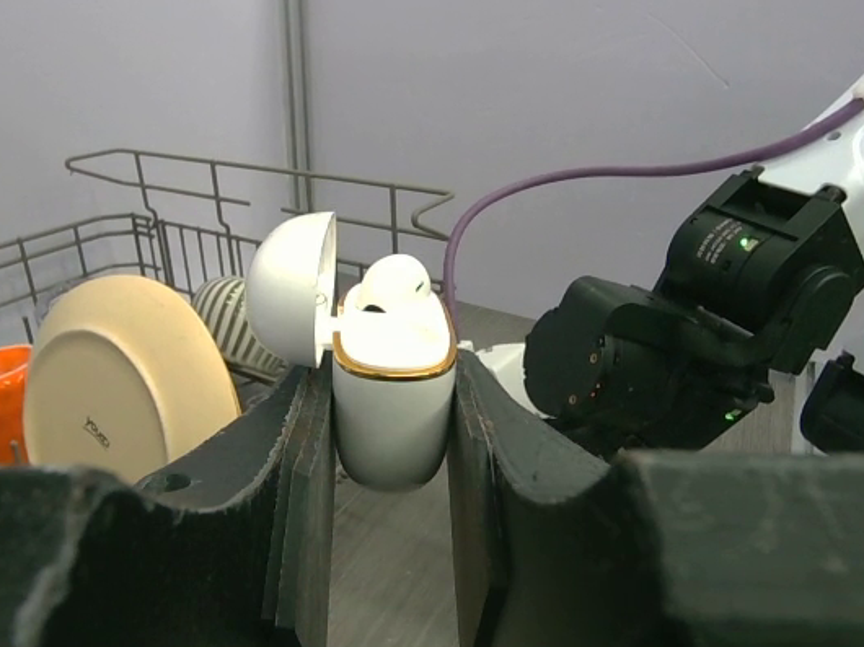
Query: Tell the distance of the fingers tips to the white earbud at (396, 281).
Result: I'd put it at 0.024 metres.
